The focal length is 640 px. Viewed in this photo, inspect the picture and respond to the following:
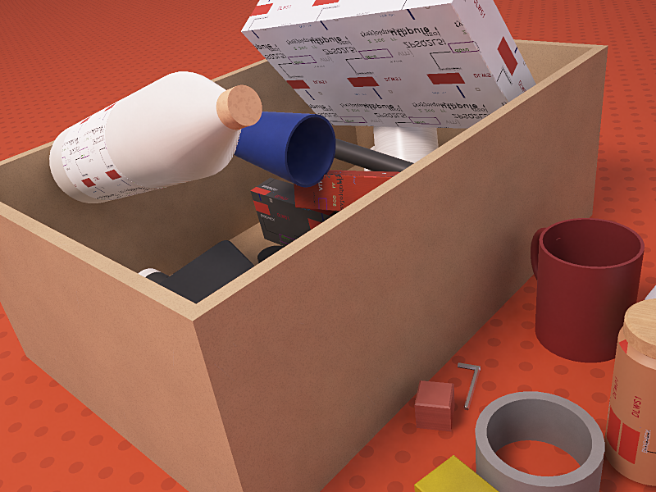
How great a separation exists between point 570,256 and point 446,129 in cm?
33.3

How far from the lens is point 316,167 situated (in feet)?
2.38

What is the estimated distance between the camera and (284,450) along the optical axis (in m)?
0.47

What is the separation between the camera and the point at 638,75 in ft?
4.17

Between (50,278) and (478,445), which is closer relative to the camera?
(478,445)

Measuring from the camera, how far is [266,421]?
447mm

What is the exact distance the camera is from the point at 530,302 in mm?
700

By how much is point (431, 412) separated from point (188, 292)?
0.836 feet

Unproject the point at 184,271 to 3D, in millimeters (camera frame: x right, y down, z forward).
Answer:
(-144, 26, 637)

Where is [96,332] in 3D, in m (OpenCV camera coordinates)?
(-0.184, 0.069, 0.509)

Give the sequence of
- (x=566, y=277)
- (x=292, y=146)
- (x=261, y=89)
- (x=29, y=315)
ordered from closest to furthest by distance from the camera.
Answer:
(x=566, y=277) < (x=29, y=315) < (x=292, y=146) < (x=261, y=89)

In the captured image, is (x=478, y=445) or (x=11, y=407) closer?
(x=478, y=445)

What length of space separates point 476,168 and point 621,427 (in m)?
0.24

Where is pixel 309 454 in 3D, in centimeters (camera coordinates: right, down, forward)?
(-1.4, 16.3, 49.8)

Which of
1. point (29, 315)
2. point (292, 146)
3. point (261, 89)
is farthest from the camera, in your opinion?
point (261, 89)

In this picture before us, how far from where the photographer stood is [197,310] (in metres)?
0.38

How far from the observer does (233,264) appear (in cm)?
63.1

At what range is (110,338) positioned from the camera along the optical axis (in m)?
0.49

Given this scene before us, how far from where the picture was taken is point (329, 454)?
0.52m

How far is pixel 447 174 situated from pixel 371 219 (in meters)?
0.10

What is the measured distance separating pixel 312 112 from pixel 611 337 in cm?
54.4

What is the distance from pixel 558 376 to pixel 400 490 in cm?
19.4
